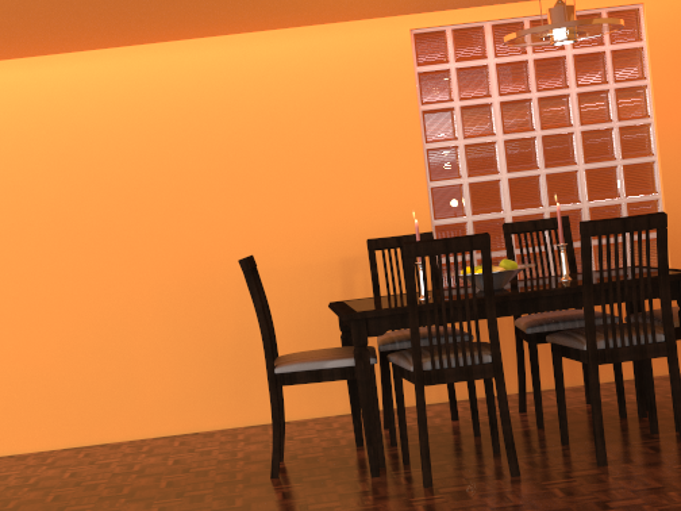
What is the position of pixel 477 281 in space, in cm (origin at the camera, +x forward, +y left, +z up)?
(439, -50, -10)

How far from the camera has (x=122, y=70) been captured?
540 centimetres

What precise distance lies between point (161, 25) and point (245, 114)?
925mm

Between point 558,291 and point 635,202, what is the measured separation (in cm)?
166

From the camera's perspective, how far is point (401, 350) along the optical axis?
4247 millimetres

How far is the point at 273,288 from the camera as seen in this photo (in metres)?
5.48

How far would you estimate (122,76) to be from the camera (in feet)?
17.7

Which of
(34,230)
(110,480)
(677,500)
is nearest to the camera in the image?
(677,500)

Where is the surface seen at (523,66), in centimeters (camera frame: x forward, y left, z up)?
(556, -84, 86)

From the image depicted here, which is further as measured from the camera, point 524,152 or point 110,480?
point 524,152

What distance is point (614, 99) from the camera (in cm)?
560

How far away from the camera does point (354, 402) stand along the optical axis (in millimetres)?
4692

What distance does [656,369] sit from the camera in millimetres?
5624

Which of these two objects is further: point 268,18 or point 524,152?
point 524,152

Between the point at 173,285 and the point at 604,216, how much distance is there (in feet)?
6.61

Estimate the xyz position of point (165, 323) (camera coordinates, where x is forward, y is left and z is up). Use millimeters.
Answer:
(5445, 800, -312)

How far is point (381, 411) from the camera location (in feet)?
18.0

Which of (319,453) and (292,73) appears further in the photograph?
(292,73)

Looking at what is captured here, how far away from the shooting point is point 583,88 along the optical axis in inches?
220

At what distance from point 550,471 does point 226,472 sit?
1249mm

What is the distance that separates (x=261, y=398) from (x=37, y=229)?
1.28 metres

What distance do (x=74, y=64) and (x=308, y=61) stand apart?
106 cm

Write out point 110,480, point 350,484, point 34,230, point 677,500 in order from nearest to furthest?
point 677,500 < point 350,484 < point 110,480 < point 34,230
